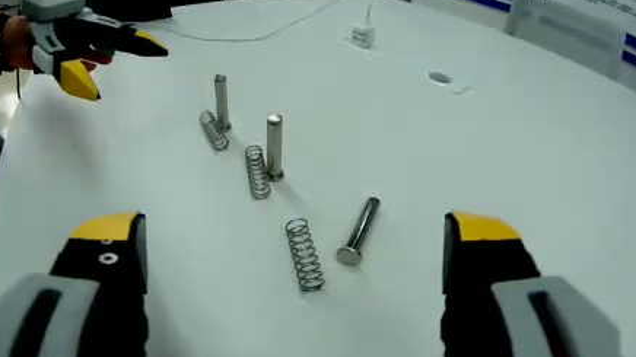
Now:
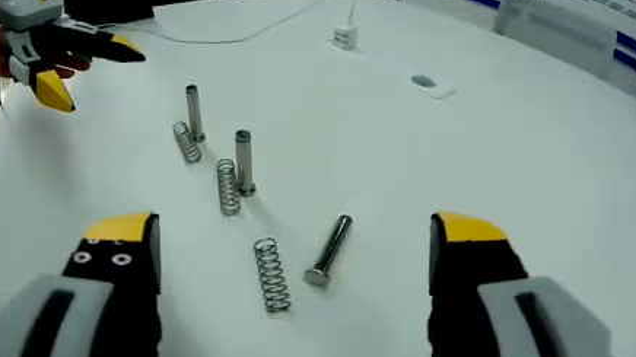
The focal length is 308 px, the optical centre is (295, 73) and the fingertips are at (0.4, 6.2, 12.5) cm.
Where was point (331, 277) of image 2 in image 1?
[363, 256]
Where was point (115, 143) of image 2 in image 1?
[140, 132]
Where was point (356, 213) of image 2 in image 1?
[382, 196]
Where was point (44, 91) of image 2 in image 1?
[69, 79]
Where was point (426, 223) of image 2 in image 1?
[441, 221]
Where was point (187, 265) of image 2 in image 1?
[217, 249]
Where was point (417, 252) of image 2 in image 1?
[435, 245]
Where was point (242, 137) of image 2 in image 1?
[274, 122]
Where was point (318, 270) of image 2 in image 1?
[351, 248]
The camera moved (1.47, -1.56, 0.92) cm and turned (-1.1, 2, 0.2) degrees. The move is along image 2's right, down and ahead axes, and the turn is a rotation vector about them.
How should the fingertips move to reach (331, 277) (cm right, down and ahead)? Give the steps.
Same point in image 1: (363, 256)
Lens distortion: too large to triangulate
Estimated depth ≈ 16.7 cm
Right of the camera ≈ 2.3 cm
Down from the camera ≈ 13.2 cm
Offset = (right, down, depth) - fingertips = (2.3, 13.2, 16.7) - (0.4, 6.2, 12.5) = (1.9, 7.0, 4.2) cm
Would closing now pinch that exact spot? no
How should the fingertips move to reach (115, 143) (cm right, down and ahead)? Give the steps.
Same point in image 1: (140, 132)
Lens distortion: too large to triangulate
Estimated depth ≈ 27.0 cm
Right of the camera ≈ -18.3 cm
Down from the camera ≈ 7.1 cm
Offset = (right, down, depth) - fingertips = (-18.3, 7.1, 27.0) - (0.4, 6.2, 12.5) = (-18.7, 0.9, 14.5) cm
Would closing now pinch that exact spot? no
